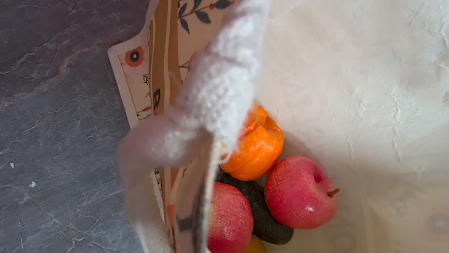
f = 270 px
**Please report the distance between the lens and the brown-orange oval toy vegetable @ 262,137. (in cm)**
24.8 cm

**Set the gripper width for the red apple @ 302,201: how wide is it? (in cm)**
6.1 cm

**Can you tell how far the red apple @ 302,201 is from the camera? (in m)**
0.236 m

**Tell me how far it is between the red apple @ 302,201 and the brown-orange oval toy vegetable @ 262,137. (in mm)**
61 mm

